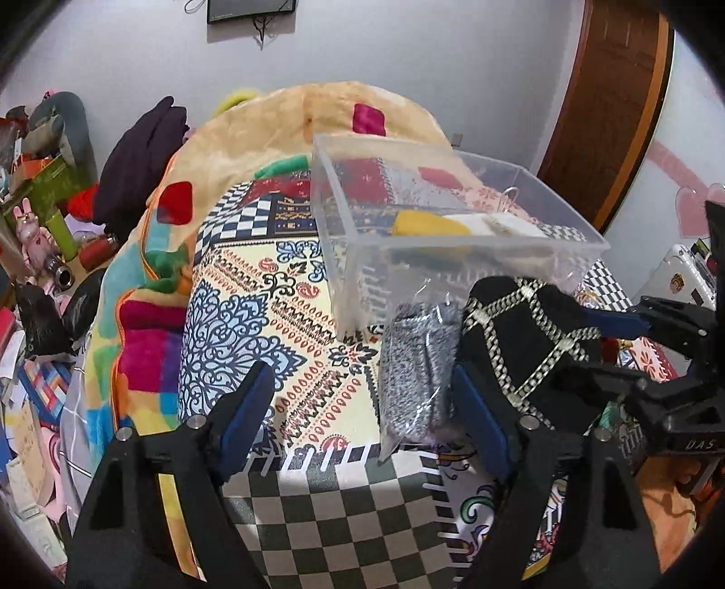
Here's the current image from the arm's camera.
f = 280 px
[request] Find the depth of the surface at [490, 121]. In m, please.
[reply] 1.477 meters
[request] Based on this photo, what's the distance between the surface at [490, 121] and the surface at [315, 310], in m?
[reply] 1.951 meters
[request] Estimate depth: the surface at [368, 426]. In m, please.
[reply] 0.137 meters
[request] How much more distant from the viewpoint is the surface at [246, 183] than the surface at [520, 384], in m?
[reply] 0.291 meters
